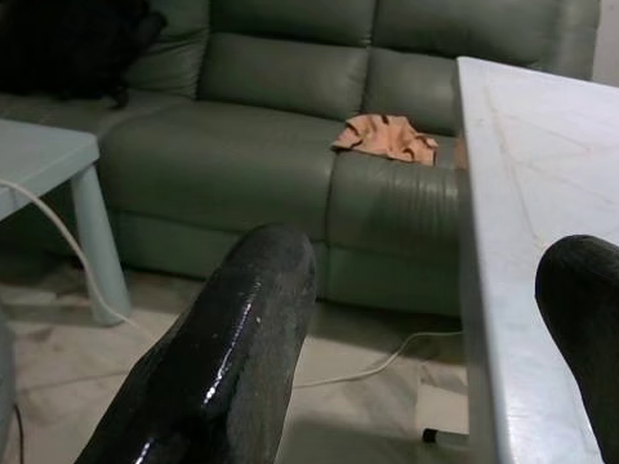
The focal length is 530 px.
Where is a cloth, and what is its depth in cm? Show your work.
Location: (383, 137)
Endpoints: (344, 129), (438, 144)
Span in pixels = √((438 − 344)² + (144 − 129)²) = 95 px
Real span ≈ 23.5 cm
Depth = focal length × real span ÷ span in pixels = 530 × 23.5 ÷ 95 = 131.1 cm
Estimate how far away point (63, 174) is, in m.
0.97
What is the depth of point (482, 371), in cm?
21.8
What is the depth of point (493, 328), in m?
0.24
